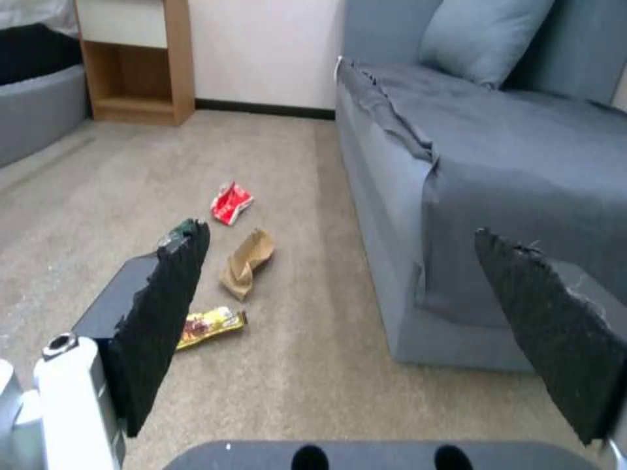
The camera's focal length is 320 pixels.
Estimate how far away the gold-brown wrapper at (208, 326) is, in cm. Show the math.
Physical size ≈ 5.3 cm
Edges: (204, 312), (212, 336)
Size in the image = sqrt((212 - 204)^2 + (336 - 312)^2) = 25 px
Distance from the camera = focal length * physical size / size in the image = 320 * 5.3 / 25 = 67.8 cm
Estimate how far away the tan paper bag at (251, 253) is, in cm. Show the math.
Physical size ≈ 16.0 cm
Edges: (229, 290), (264, 232)
Size in the image = sqrt((264 - 229)^2 + (290 - 232)^2) = 68 px
Distance from the camera = focal length * physical size / size in the image = 320 * 16.0 / 68 = 75.3 cm
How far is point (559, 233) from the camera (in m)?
0.442
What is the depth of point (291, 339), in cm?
63.4
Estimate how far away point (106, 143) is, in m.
1.320
